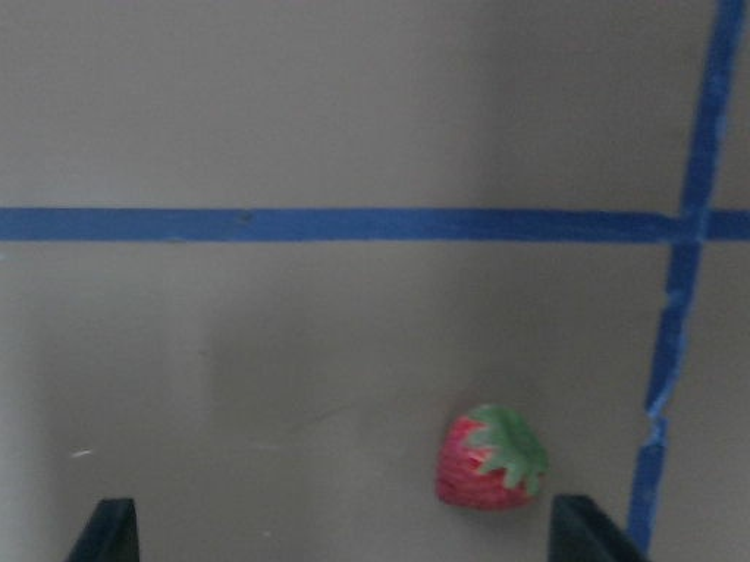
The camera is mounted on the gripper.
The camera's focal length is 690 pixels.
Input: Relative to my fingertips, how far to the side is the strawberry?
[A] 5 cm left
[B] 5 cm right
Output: [B]
